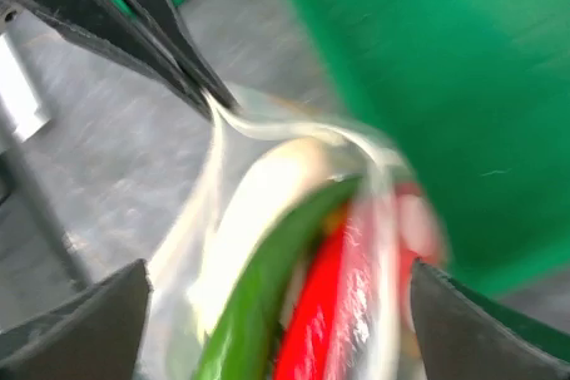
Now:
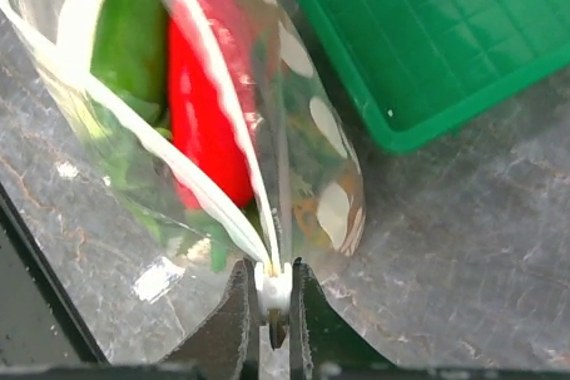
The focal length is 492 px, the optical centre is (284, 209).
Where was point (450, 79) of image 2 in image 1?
[512, 210]
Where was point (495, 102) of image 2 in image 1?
[558, 261]
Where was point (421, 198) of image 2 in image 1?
hidden
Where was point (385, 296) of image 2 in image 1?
out of view
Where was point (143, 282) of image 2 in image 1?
hidden
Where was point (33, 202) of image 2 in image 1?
hidden
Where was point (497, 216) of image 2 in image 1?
hidden
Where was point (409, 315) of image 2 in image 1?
out of view
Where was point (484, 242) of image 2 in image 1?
hidden
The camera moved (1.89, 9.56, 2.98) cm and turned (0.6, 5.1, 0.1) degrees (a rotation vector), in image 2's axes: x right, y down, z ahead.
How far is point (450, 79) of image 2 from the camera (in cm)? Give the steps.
Same point in image 1: (512, 210)
Lens distortion: small
Without the rotation = (512, 210) rotated by (-0.6, -5.1, -0.1) degrees = (461, 215)
Parallax in y = 215 − 79 = 136 px
Pixels from centre = 215 − 209 = 6 px
Depth = (focal length × move down − pixels from centre × move ahead) / parallax = (492 × 9.56 − 6 × 2.98) / 136 = (4703.52 − 17.88) / 136 = 4685.64 / 136 = 34.5 cm
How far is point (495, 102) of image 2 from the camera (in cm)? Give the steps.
Same point in image 1: (558, 261)
Lens distortion: small
Without the rotation = (558, 261) rotated by (-0.6, -5.1, -0.1) degrees = (504, 263)
Parallax in y = 263 − 102 = 161 px
Pixels from centre = 263 − 209 = 54 px
Depth = (focal length × move down − pixels from centre × move ahead) / parallax = (492 × 9.56 − 54 × 2.98) / 161 = (4703.52 − 160.92) / 161 = 4542.6 / 161 = 28.2 cm
